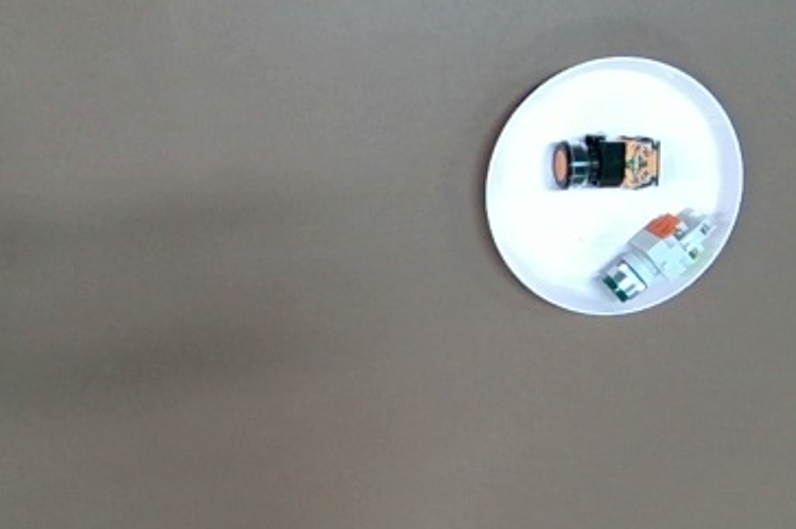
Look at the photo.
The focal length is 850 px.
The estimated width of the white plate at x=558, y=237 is 7.3 in.
